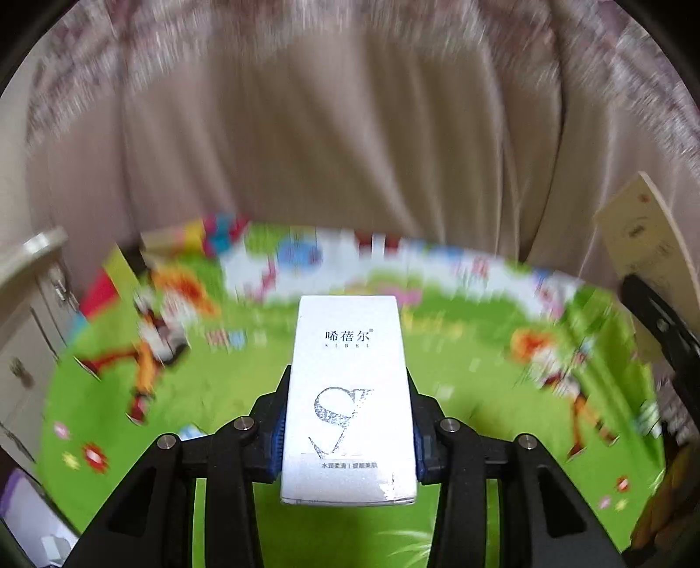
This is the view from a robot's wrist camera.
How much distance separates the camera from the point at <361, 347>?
4 inches.
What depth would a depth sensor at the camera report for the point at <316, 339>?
4 inches.
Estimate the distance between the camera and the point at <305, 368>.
4 inches.
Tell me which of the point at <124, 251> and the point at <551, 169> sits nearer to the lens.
The point at <124, 251>.
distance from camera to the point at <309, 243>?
23 inches.
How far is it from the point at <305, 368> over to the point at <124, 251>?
16 inches.
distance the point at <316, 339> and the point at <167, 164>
22 inches.
